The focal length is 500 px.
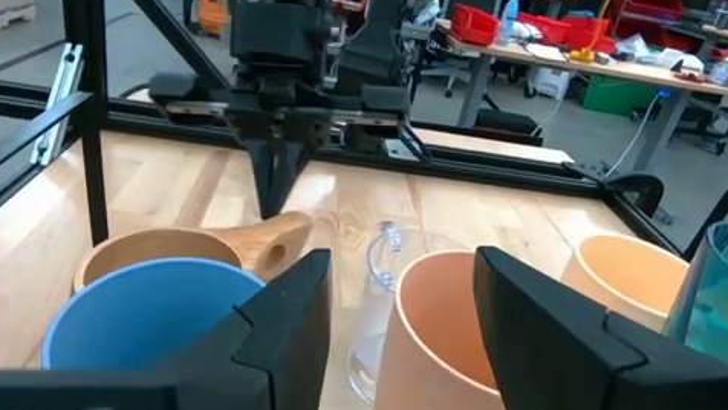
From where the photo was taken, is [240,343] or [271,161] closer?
[240,343]

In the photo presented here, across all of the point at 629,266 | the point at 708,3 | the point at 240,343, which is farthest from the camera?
the point at 708,3

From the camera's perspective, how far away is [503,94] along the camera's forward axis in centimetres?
397.1

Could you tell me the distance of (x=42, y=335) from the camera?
338mm

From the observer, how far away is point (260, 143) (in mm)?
342

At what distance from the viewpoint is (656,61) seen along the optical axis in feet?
8.189

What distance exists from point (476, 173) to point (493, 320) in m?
0.610

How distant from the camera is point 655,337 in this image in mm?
67

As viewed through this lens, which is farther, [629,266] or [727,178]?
[727,178]

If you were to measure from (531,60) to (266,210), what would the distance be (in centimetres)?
207.2

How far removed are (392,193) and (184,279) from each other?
0.427 meters

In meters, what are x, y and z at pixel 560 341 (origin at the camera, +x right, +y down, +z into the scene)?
(0.027, 0.019, 0.070)

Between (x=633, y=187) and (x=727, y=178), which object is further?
(x=727, y=178)

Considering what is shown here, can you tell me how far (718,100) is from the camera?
364.4 centimetres

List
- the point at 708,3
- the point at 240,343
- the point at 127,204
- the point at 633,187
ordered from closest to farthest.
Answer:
1. the point at 240,343
2. the point at 127,204
3. the point at 633,187
4. the point at 708,3

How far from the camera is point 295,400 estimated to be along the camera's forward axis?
0.073 meters

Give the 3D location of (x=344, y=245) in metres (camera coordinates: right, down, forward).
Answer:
(-0.020, 0.040, 0.503)

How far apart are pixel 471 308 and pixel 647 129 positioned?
3.169 m

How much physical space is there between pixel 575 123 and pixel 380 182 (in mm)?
3522

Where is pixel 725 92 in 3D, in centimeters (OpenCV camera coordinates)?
(171.2, -53.4, 234.1)

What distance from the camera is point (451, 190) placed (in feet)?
2.145

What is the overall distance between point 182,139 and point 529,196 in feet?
1.549

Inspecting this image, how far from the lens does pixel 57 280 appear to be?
15.16 inches
